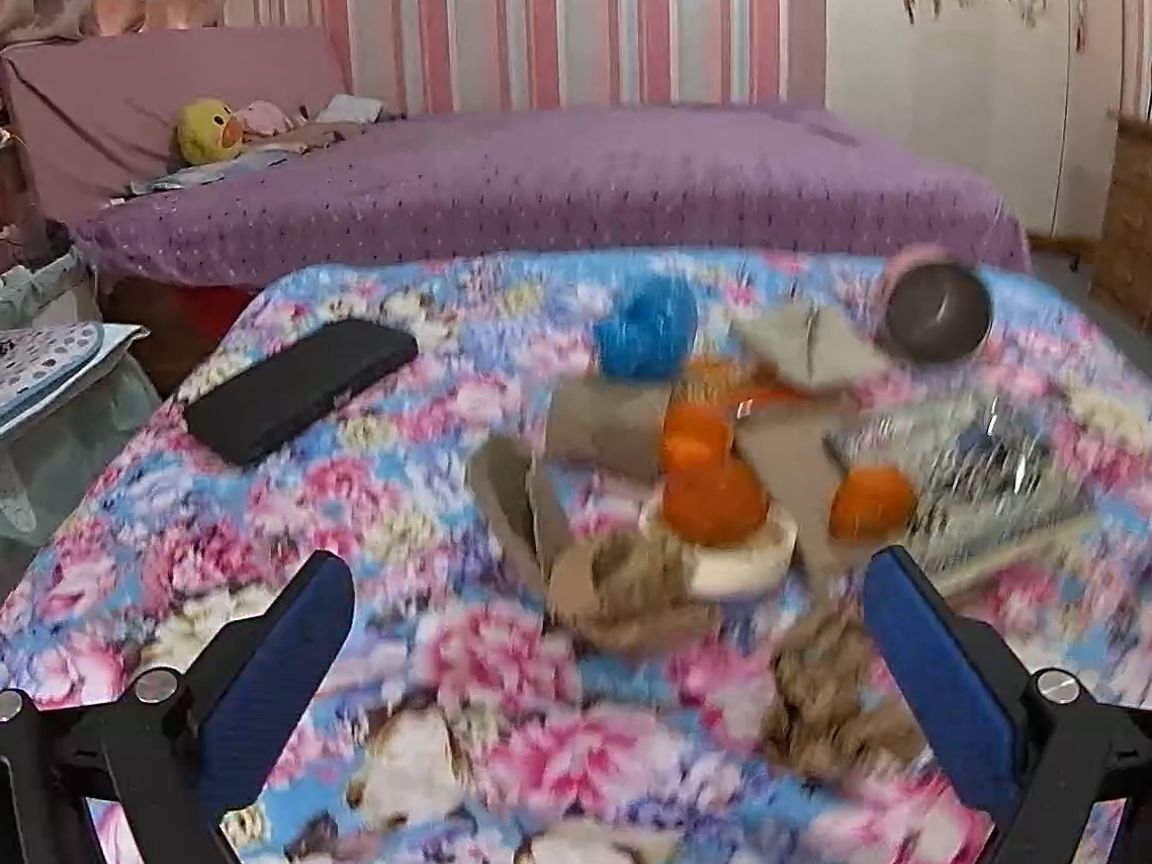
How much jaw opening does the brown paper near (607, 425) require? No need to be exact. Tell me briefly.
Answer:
2 inches
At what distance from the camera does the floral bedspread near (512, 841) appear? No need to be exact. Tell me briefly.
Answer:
Depth: 6 inches.
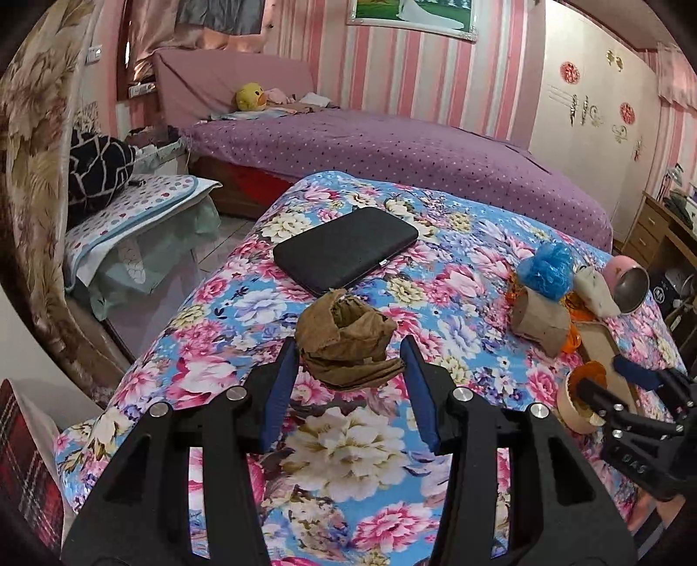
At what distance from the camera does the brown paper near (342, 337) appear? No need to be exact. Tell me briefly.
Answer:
Depth: 4 inches.
